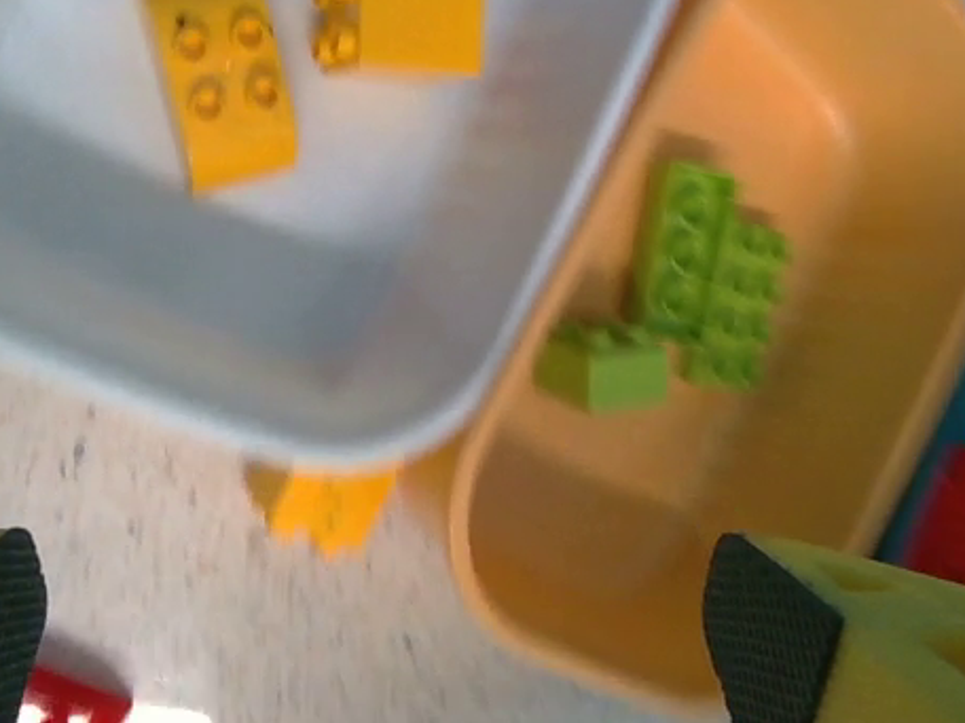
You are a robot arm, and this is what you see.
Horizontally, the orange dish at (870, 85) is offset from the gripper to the right.
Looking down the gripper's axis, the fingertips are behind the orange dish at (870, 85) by 9.7 inches.
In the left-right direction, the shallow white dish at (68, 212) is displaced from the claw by 3.4 inches to the left.
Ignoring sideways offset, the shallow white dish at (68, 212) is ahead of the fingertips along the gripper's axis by 5.7 inches.
